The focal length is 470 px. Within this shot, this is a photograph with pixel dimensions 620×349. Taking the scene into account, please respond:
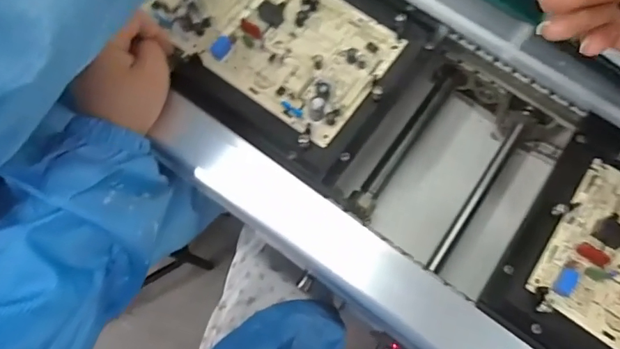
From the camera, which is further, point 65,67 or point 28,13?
point 65,67

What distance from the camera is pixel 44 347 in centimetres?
29.7

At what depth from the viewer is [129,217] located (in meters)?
0.35

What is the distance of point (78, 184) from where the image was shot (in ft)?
1.03

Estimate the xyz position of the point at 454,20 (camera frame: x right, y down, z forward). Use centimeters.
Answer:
(13.2, -14.1, 41.8)

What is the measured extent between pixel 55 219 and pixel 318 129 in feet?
0.67

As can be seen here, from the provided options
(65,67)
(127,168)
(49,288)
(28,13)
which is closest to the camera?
(28,13)

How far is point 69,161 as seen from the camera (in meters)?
0.32

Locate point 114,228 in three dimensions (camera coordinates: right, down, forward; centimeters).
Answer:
(-13.9, 3.8, 33.9)

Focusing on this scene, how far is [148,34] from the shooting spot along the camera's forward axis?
14.04 inches

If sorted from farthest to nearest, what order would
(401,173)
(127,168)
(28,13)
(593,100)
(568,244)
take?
(401,173) > (593,100) > (568,244) > (127,168) > (28,13)

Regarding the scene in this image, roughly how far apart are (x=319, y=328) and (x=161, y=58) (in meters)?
0.36

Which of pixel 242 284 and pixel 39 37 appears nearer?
pixel 39 37

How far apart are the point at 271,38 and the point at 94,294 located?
249 mm

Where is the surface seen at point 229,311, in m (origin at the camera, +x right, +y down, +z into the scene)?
(-0.098, 0.167, 0.583)

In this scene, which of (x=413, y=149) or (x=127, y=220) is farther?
(x=413, y=149)

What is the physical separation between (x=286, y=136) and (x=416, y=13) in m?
0.17

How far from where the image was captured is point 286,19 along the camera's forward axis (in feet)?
1.39

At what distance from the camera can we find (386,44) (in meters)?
0.42

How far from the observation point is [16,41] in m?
0.22

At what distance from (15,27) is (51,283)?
0.526ft

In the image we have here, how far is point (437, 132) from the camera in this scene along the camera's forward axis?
1.669 feet

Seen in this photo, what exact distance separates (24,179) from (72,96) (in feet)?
0.21
